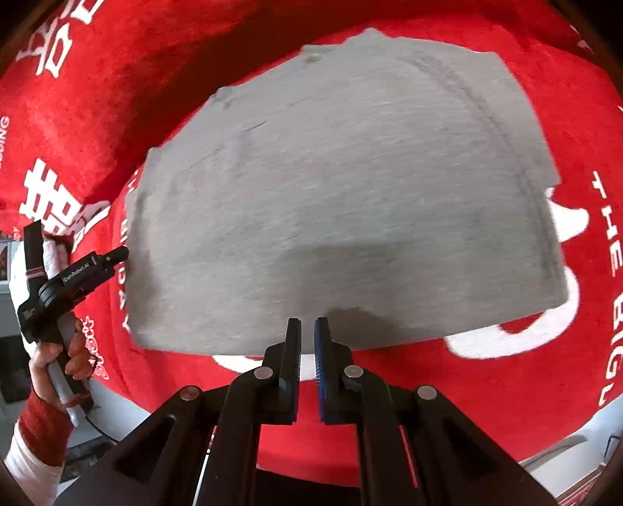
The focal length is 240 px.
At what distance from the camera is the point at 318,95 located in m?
0.178

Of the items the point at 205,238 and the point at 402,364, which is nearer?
the point at 402,364

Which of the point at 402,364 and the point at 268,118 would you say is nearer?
the point at 402,364

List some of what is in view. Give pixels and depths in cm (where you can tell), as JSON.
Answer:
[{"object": "pale floor", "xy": [574, 459]}, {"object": "garment", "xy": [351, 195], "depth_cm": 15.8}]

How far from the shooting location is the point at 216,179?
209 millimetres

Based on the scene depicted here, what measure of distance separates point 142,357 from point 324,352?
0.336 m

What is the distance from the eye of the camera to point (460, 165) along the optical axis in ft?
0.424

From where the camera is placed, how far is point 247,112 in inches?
8.30

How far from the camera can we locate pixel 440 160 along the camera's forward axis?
5.33 inches

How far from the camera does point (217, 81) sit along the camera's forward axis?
23.0 centimetres

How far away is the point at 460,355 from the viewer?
0.126m

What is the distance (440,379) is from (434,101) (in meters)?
0.205

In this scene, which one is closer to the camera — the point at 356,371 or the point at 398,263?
the point at 356,371

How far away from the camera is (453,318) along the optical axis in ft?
0.412

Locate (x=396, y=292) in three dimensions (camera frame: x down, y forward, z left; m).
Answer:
(0.017, 0.142, -0.055)

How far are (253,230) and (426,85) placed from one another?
0.623ft

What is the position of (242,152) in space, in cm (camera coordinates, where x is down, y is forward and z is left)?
(-10.4, 20.0, 6.0)

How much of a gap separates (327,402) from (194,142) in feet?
0.967
